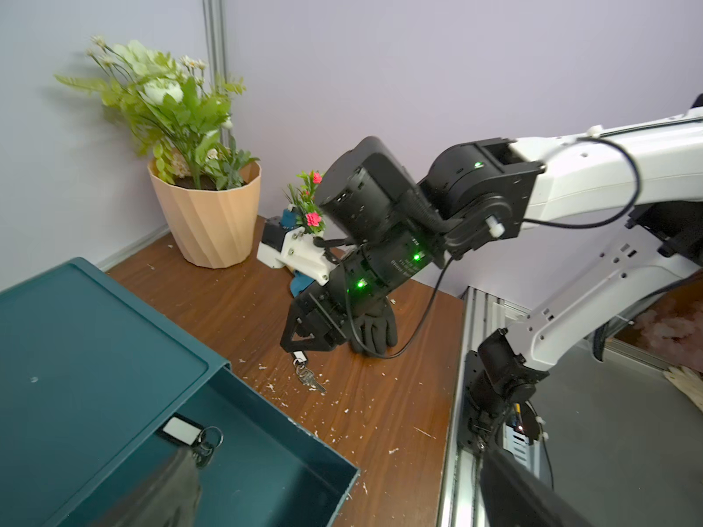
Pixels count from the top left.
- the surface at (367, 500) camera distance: 37.6 cm
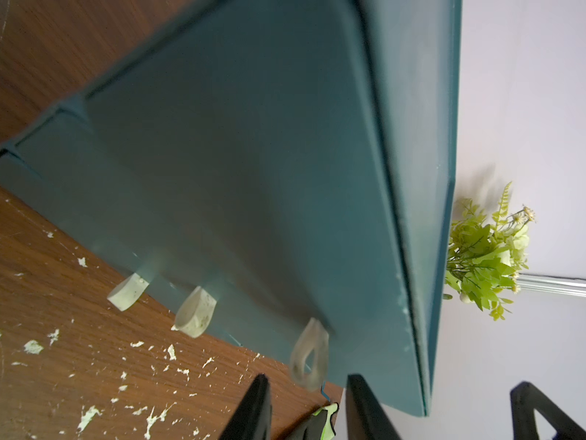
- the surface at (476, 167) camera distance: 46.6 cm
